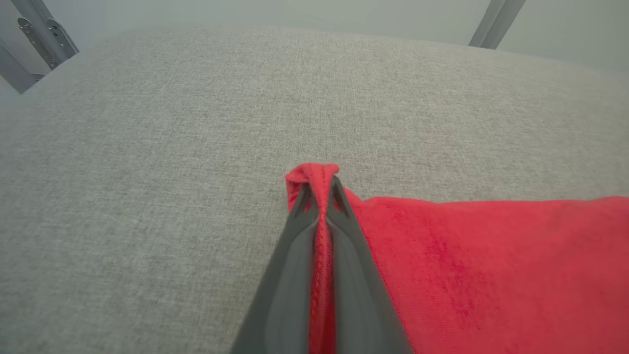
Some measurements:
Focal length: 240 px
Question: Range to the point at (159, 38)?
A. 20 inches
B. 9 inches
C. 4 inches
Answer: B. 9 inches

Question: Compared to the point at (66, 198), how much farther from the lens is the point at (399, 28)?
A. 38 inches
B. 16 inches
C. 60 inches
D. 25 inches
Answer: B. 16 inches

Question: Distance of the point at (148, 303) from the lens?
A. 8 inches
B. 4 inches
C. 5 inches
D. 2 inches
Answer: B. 4 inches

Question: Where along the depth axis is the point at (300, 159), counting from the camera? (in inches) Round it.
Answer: 5 inches

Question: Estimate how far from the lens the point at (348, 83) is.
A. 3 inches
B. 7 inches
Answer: B. 7 inches

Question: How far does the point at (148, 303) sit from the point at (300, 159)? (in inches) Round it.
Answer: 4 inches

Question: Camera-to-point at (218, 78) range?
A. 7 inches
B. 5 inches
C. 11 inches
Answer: A. 7 inches

